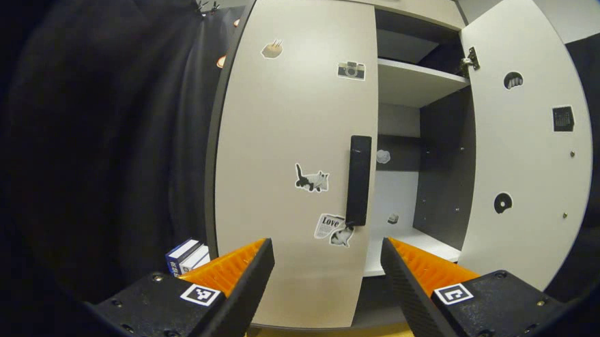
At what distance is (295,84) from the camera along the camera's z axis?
306 mm

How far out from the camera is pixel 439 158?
49.9cm

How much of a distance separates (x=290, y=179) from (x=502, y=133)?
0.383 metres

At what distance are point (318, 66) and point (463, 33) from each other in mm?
380

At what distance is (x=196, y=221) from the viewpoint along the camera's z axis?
2.689 ft

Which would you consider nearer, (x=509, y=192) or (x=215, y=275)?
(x=215, y=275)

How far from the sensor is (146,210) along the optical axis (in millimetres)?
602

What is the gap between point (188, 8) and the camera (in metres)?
0.568

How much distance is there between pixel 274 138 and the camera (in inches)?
12.20

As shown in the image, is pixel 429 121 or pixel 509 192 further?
pixel 429 121

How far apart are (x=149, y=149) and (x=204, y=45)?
0.558 metres

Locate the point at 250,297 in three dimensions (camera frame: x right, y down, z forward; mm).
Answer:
(-29, 79, 96)

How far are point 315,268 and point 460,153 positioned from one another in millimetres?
415

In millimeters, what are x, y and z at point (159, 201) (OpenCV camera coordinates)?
(-515, 150, 671)

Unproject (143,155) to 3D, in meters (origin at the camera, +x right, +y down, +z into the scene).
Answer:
(-0.525, -0.029, 0.592)

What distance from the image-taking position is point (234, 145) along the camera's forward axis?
0.311 metres

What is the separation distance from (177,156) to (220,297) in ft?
2.679

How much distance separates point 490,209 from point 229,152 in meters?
0.472

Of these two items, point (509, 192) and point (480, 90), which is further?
point (480, 90)

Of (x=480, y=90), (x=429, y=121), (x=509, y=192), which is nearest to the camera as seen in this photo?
(x=509, y=192)

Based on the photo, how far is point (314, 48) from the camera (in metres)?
0.304

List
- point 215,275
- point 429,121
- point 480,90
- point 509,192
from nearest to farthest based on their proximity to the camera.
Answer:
1. point 215,275
2. point 509,192
3. point 480,90
4. point 429,121

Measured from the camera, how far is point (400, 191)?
0.648 meters
